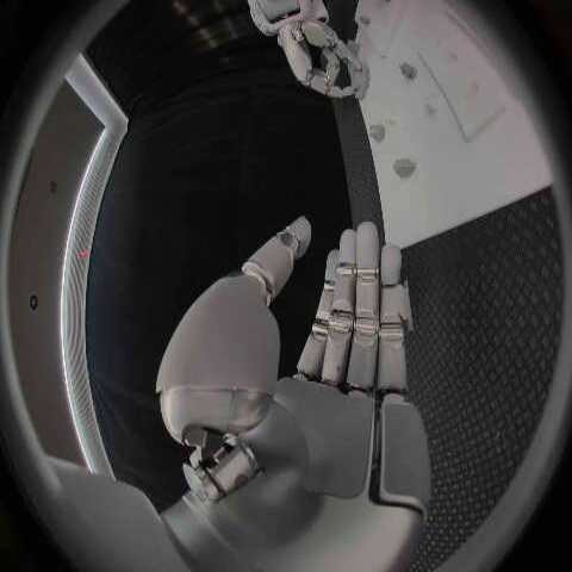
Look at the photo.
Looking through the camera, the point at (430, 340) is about 145 millimetres away.
